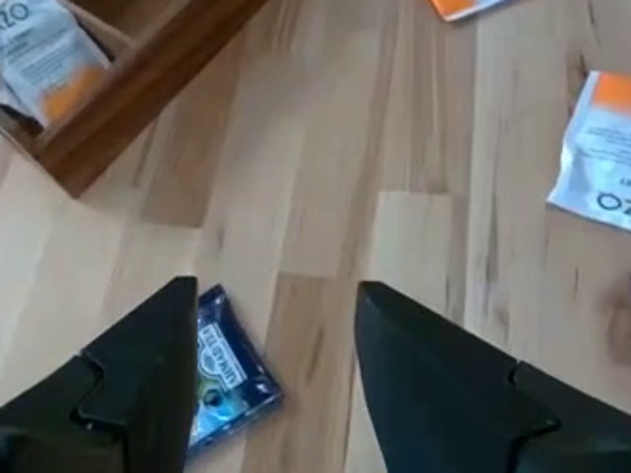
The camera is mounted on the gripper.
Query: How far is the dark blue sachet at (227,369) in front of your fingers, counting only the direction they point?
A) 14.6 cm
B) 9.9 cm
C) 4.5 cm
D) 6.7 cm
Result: A)
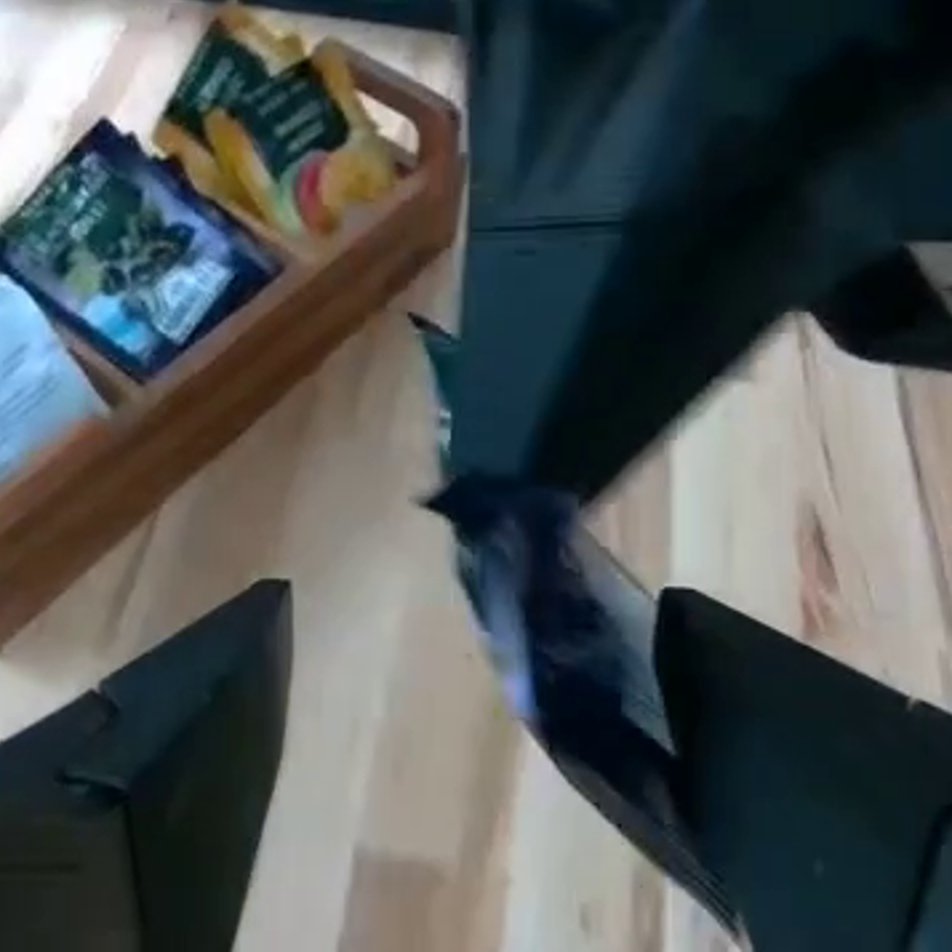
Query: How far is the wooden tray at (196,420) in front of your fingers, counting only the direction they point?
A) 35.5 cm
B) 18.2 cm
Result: B)
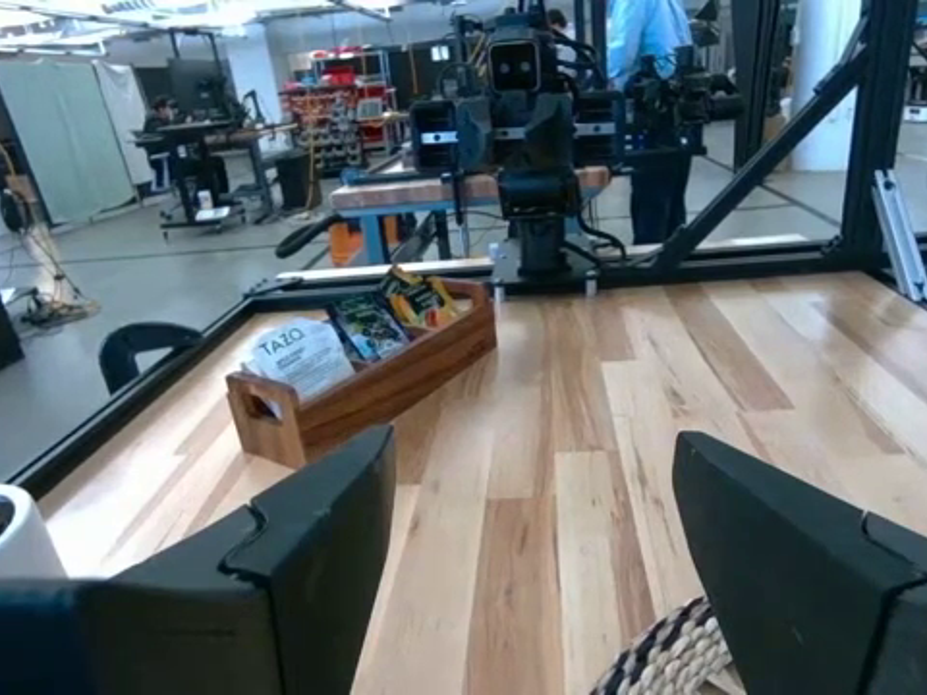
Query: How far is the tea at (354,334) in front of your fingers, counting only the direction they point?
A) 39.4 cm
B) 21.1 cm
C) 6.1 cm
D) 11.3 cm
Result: A)
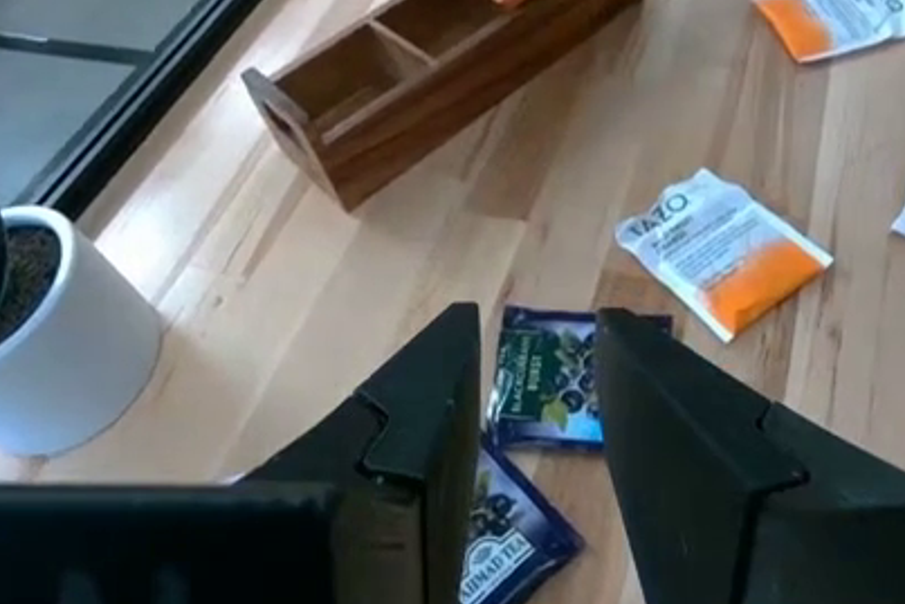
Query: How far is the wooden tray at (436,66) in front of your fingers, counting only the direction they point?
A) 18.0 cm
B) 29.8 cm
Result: B)
